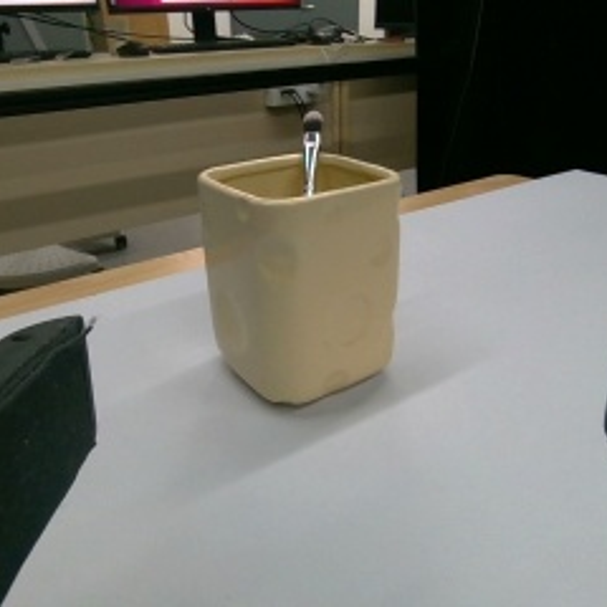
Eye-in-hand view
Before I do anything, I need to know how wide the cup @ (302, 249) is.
~95 mm
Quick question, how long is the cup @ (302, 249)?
~135 mm
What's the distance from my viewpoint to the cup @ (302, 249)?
~234 mm
